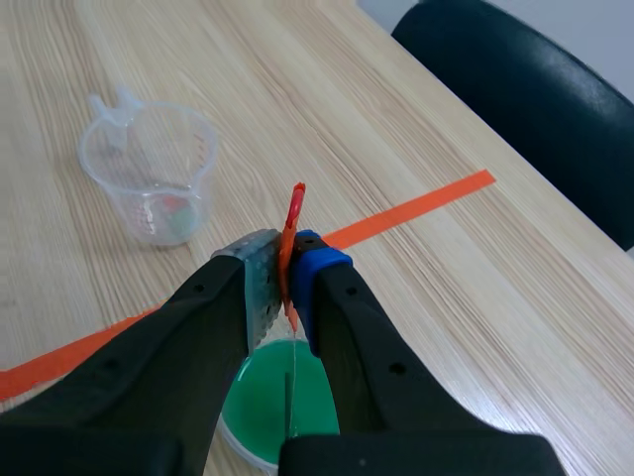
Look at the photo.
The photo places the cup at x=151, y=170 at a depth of 36.3cm.
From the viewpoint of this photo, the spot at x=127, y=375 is 6.1cm away.
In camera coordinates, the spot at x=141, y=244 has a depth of 32.7cm.
